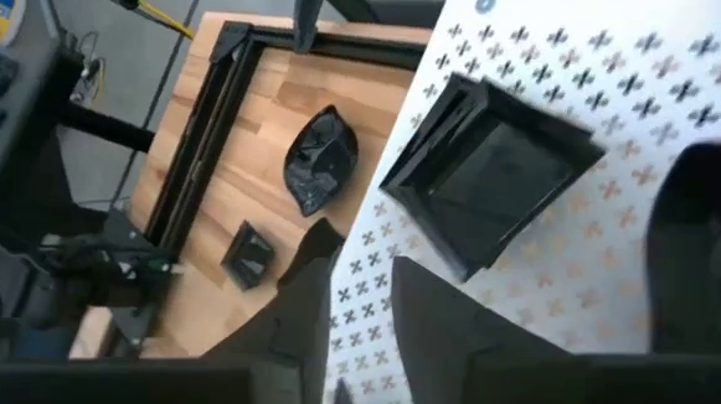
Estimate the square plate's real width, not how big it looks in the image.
64 mm
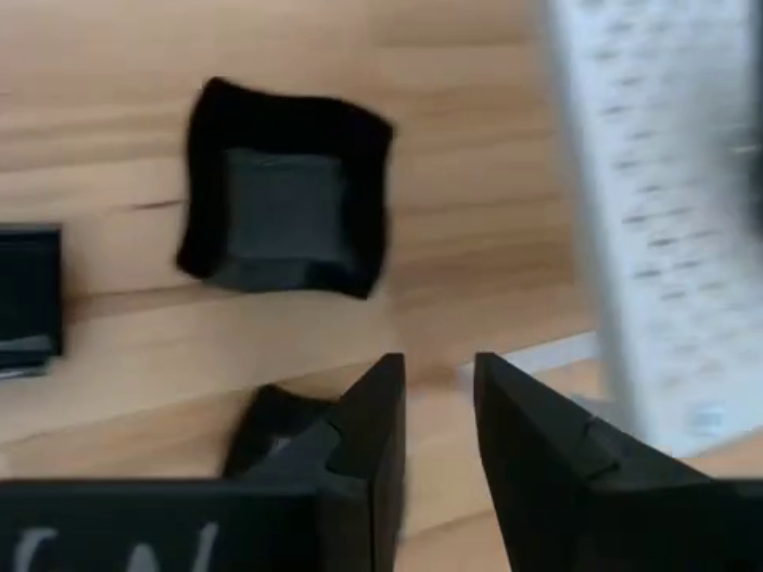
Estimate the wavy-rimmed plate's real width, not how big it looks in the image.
96 mm
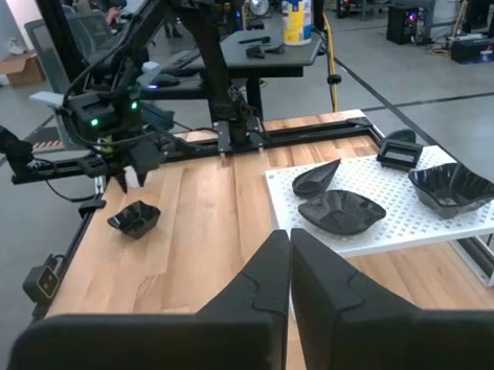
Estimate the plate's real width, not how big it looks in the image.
79 mm
